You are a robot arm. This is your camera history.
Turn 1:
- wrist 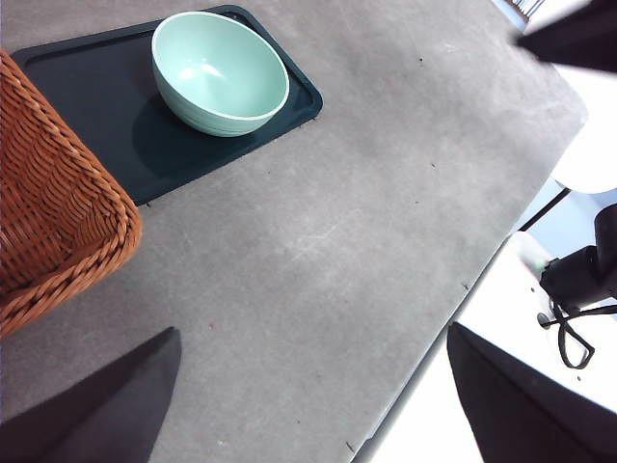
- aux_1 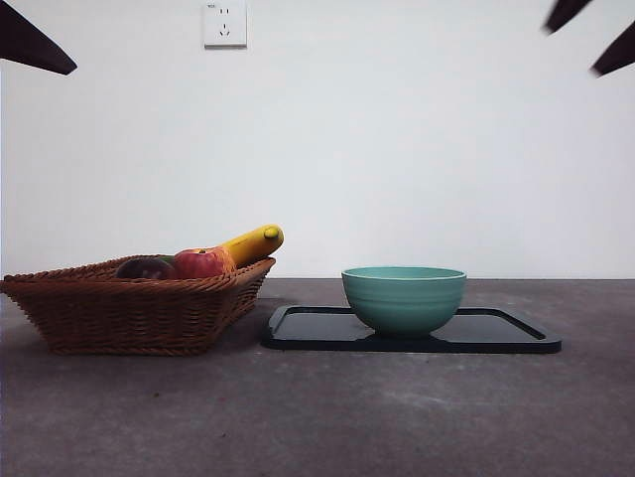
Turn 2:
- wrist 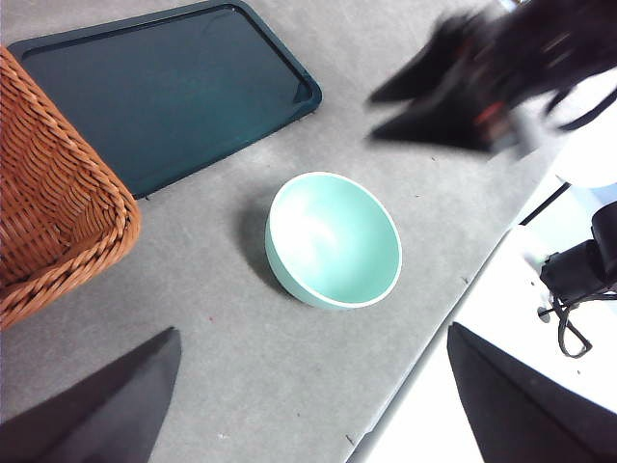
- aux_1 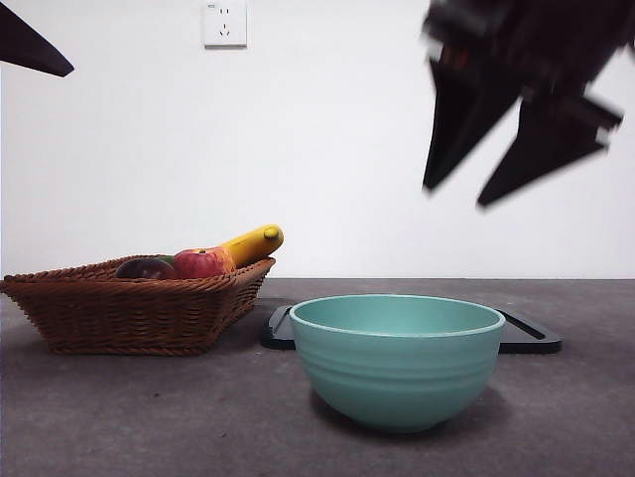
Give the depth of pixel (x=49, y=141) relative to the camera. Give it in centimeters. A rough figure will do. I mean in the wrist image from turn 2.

28

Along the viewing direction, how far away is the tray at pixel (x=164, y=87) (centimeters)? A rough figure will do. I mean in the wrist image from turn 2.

41

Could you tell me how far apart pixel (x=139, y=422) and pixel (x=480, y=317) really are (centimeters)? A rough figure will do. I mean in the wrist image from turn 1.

43

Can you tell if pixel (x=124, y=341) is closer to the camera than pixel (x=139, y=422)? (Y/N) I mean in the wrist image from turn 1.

N

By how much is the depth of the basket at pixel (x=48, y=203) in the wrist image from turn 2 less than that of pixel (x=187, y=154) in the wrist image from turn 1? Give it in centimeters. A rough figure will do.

9

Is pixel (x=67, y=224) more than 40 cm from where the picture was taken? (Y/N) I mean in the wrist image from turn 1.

N

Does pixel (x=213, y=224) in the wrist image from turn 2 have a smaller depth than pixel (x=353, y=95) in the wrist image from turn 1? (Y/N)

Y

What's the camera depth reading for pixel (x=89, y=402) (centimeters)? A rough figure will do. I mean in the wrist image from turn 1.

8

